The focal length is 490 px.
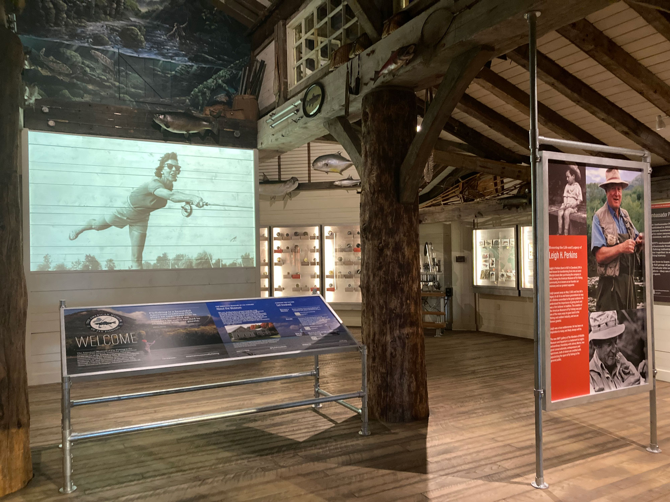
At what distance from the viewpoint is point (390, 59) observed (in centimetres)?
412

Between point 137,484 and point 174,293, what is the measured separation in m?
3.84

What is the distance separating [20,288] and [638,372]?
4.36 metres

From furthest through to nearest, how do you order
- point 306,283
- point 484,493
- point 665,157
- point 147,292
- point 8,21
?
point 306,283 > point 147,292 > point 665,157 > point 8,21 > point 484,493

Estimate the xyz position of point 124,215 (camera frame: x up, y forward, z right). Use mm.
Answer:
(482, 6605, -2846)

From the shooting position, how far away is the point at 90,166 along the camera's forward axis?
643 centimetres

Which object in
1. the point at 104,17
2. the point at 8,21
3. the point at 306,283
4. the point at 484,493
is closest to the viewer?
the point at 484,493

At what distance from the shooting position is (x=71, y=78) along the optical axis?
9062 mm

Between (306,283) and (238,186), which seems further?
(306,283)

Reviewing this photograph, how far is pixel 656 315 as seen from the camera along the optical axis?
6.06m

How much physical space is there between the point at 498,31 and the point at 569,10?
46 cm

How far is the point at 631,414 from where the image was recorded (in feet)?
15.1

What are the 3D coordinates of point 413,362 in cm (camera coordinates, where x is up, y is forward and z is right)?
(-101, 441, 71)

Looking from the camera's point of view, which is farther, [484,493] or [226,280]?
[226,280]

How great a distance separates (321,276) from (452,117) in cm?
458

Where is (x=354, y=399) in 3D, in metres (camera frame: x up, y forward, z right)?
(-1.58, 5.21, 0.21)

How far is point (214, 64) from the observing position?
844 centimetres

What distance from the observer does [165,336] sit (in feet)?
12.0

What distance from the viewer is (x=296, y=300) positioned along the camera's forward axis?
445cm

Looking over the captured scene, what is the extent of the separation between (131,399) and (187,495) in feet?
9.17

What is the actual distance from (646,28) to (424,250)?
23.0 ft

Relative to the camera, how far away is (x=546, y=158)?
311cm
